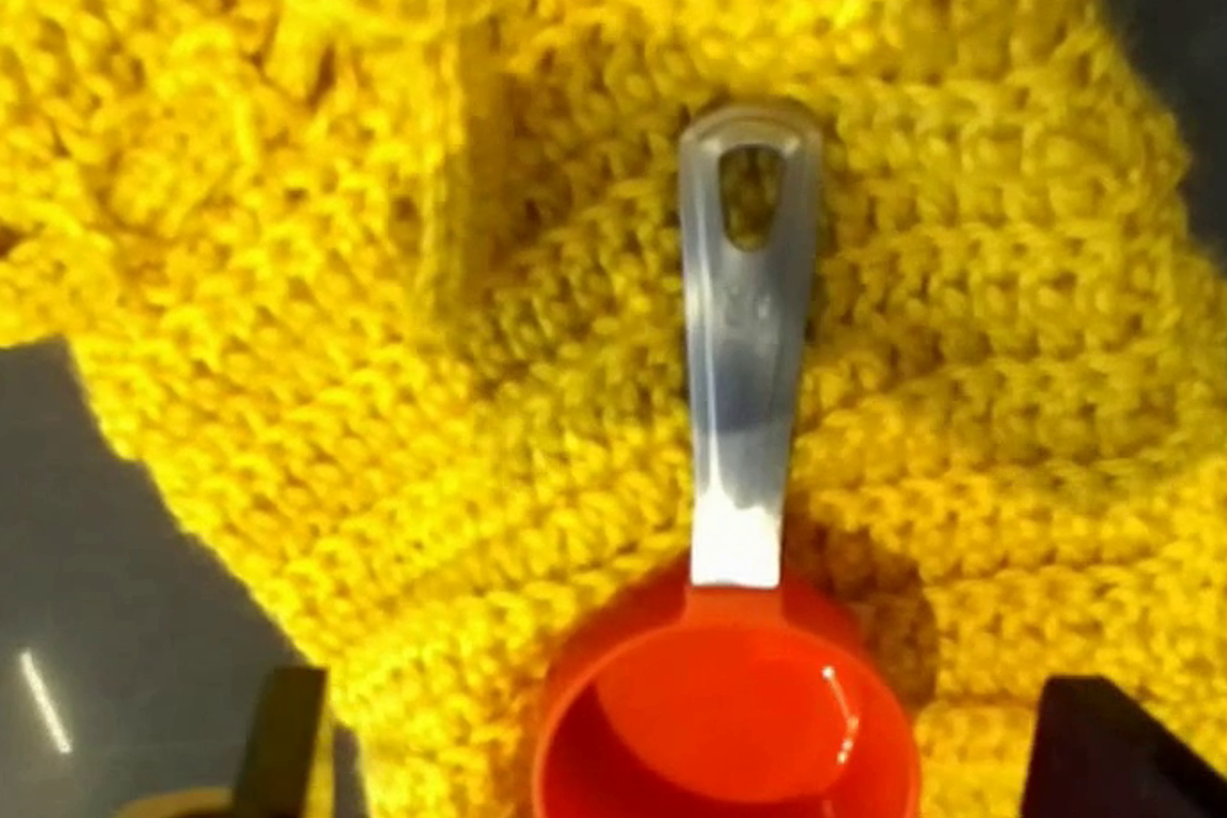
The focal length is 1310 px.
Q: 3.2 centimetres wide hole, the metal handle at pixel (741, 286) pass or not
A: Yes
